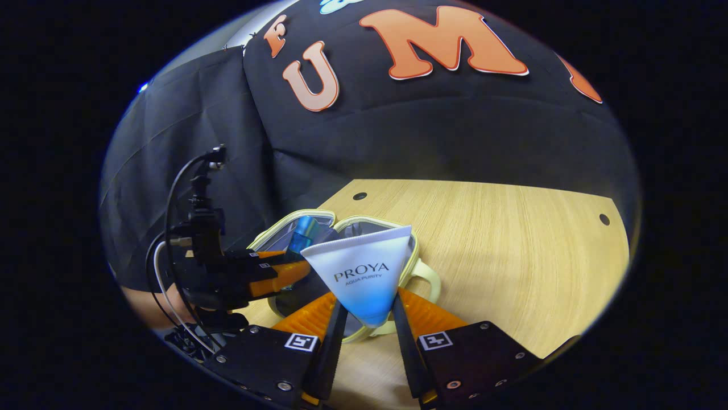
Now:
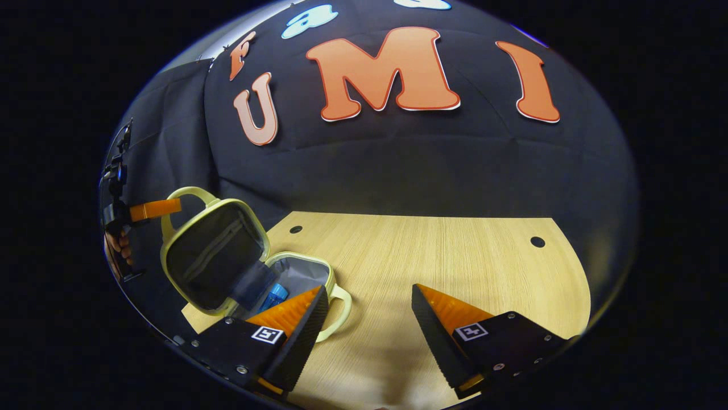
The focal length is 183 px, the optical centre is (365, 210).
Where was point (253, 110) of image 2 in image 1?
[308, 77]
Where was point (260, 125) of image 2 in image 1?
[318, 91]
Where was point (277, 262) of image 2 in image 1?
[348, 227]
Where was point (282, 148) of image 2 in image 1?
[345, 111]
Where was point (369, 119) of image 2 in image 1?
[442, 78]
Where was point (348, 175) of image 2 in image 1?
[422, 137]
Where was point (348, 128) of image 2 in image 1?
[420, 87]
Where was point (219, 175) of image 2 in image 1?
[273, 146]
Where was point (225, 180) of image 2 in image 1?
[279, 151]
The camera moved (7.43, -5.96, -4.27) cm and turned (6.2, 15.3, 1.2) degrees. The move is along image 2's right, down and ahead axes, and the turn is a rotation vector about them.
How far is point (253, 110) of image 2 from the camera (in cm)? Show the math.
In image 1: (308, 77)
Lens distortion: too large to triangulate
Estimated depth: about 46.0 cm
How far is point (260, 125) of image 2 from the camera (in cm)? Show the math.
In image 1: (318, 91)
Lens distortion: too large to triangulate
Estimated depth: about 49.4 cm
